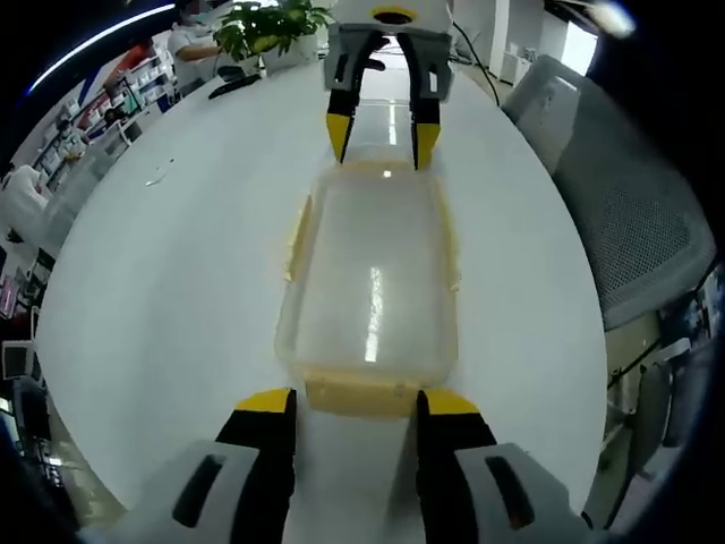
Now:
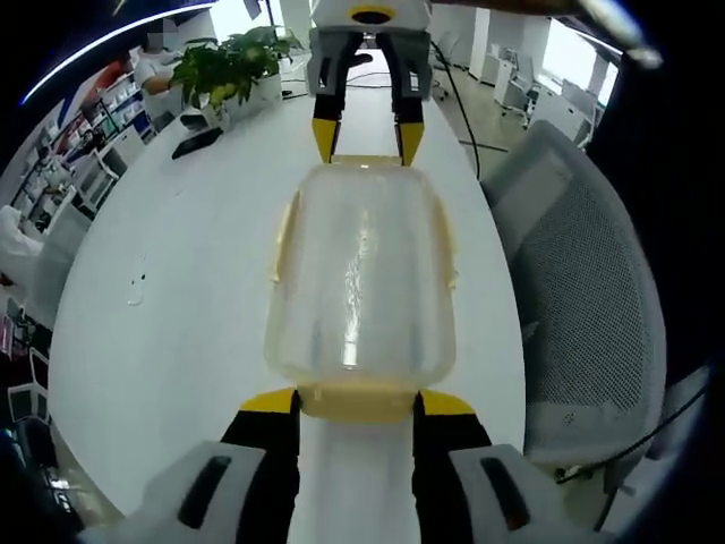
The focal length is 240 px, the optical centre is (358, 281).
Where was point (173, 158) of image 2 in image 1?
[210, 98]
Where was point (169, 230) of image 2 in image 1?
[206, 130]
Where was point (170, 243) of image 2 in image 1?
[206, 135]
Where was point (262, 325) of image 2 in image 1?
[300, 157]
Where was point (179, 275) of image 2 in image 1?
[213, 148]
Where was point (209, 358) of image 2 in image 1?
[230, 191]
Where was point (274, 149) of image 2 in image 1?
[314, 79]
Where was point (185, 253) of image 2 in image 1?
[222, 135]
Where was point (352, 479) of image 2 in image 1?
[404, 310]
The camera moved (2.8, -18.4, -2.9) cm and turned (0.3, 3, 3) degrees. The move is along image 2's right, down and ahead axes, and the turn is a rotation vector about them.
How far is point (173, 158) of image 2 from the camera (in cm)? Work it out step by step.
In image 1: (210, 98)
Lens distortion: too large to triangulate
Depth by eye ≈ 48.5 cm
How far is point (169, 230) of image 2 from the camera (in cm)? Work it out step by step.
In image 1: (206, 130)
Lens distortion: too large to triangulate
Depth by eye ≈ 34.5 cm
